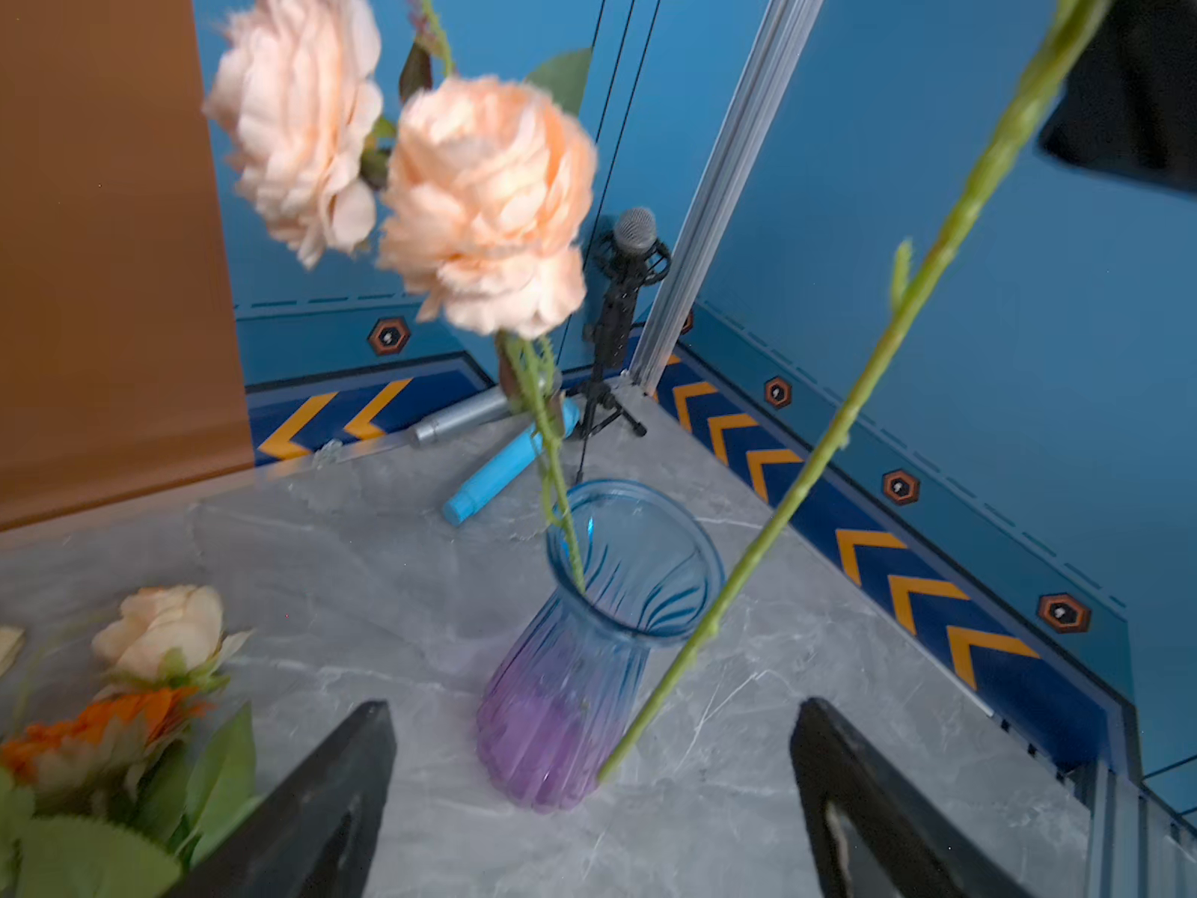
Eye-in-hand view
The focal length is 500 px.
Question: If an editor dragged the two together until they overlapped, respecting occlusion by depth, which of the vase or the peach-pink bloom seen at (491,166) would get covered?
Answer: The vase

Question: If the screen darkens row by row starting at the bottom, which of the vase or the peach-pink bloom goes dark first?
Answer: The vase

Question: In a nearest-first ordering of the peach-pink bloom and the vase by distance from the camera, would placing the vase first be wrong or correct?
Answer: Wrong

